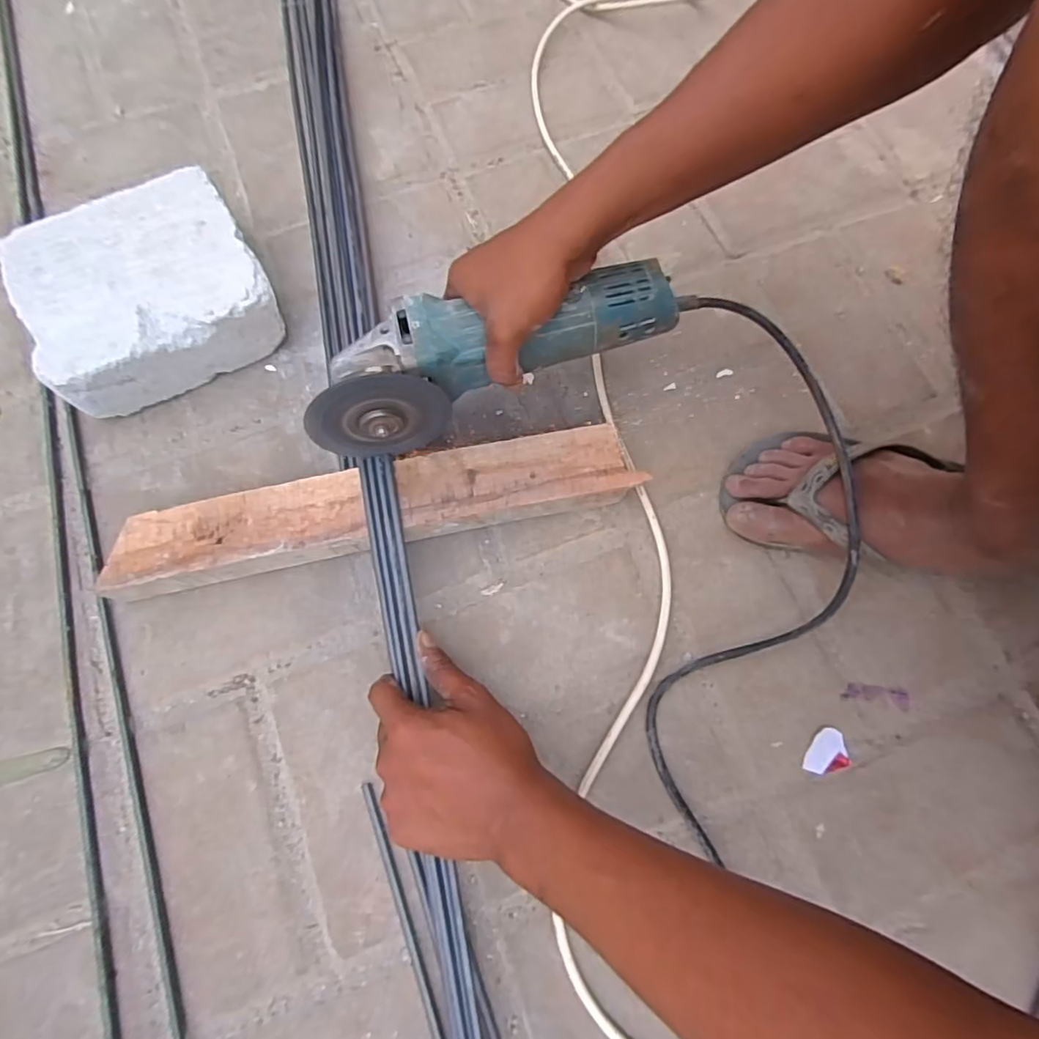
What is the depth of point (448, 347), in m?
0.39
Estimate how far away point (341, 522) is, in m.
0.45
